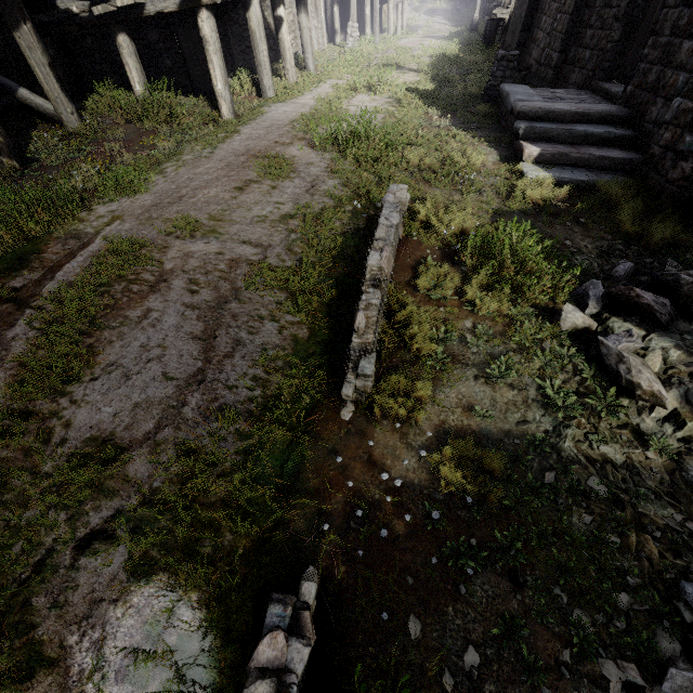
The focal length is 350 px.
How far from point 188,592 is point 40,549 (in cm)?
117

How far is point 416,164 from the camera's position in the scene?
24.0 feet

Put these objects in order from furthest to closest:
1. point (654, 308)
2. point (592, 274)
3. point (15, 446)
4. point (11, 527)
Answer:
point (592, 274) → point (654, 308) → point (15, 446) → point (11, 527)

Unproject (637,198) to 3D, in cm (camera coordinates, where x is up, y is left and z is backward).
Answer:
(244, -480, -573)

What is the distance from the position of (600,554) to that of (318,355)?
9.81 ft

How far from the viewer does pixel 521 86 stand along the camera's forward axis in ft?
31.5

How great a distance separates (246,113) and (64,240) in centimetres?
615

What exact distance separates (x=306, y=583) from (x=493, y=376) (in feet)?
8.51

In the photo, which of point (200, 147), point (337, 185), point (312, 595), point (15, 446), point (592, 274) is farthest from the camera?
point (200, 147)

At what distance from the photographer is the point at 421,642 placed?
7.72ft

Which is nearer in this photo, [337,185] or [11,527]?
[11,527]

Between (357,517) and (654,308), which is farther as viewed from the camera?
(654,308)

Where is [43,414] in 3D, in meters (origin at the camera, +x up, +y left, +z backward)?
(-0.64, 2.84, -3.26)

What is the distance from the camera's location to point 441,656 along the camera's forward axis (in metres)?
2.31

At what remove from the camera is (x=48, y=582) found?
7.82ft

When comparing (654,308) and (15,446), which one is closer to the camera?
(15,446)

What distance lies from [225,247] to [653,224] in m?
6.63

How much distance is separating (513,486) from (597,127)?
27.3 feet

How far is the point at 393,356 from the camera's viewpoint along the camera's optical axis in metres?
3.91

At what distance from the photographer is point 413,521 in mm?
2824

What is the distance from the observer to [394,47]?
20594 millimetres

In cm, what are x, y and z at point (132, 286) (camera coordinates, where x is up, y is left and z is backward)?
(77, 273, -443)

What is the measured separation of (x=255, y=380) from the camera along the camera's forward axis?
3477 millimetres
